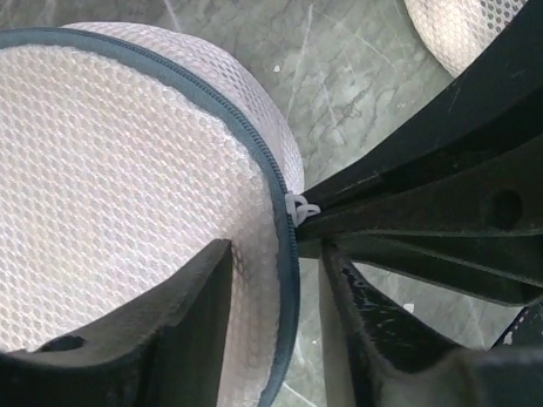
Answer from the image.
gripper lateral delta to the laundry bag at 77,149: Left by 6 centimeters
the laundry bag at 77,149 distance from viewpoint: 15 centimeters
